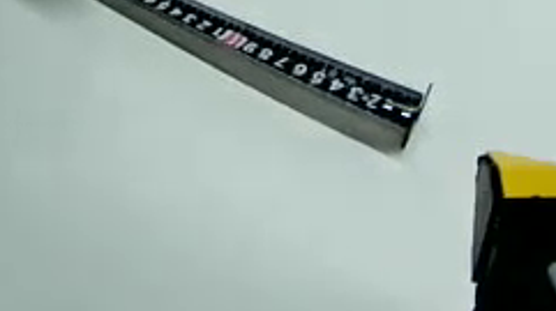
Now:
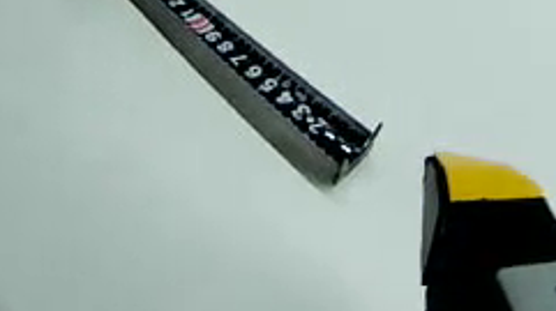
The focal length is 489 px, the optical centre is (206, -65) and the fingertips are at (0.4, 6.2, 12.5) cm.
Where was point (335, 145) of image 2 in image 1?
[395, 113]
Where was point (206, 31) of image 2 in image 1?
[242, 44]
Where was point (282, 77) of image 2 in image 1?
[327, 68]
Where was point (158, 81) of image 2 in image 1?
[208, 102]
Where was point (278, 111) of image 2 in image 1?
[336, 98]
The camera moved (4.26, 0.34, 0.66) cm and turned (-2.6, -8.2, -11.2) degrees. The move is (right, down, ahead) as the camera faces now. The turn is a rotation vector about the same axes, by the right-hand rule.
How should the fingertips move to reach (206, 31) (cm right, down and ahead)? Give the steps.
In image 1: (242, 44)
Lens distortion: small
Without the rotation = (242, 44) rotated by (2.6, 8.2, 11.2) degrees = (292, 35)
Shift in x = 292 - 206 = 86 px
Pixels from centre = 292 - 206 = 86 px
Depth = (focal length * move right - pixels from centre * move ahead) / shift = (489 * 4.26 - 86 * 0.66) / 86 = (2083.14 - 56.76) / 86 = 2026.38 / 86 = 23.6 cm
Right of the camera = (x - centre x) * depth / focal length = (206 - 206) * 23.6 / 489 = 0.0 cm
Down from the camera = (y - centre y) * depth / focal length = (31 - (-65)) * 23.6 / 489 = 4.6 cm
From the fingertips = (right, down, depth) - fingertips = (0.0, 4.6, 23.6) - (0.4, 6.2, 12.5) = (-0.4, -1.6, 11.1) cm
If I closed now, would that point be between the fingertips? no
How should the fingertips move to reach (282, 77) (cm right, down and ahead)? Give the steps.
In image 1: (327, 68)
Lens distortion: small
Without the rotation = (327, 68) rotated by (2.6, 8.2, 11.2) degrees = (375, 78)
Shift in x = 375 - 282 = 93 px
Pixels from centre = 375 - 206 = 169 px
Depth = (focal length * move right - pixels from centre * move ahead) / shift = (489 * 4.26 - 169 * 0.66) / 93 = (2083.14 - 111.54) / 93 = 1971.6 / 93 = 21.2 cm
Right of the camera: about 3.4 cm
Down from the camera: about 6.4 cm
From the fingertips = (right, down, depth) - fingertips = (3.4, 6.4, 21.2) - (0.4, 6.2, 12.5) = (3.0, 0.2, 8.7) cm
If I closed now, would that point be between the fingertips? no
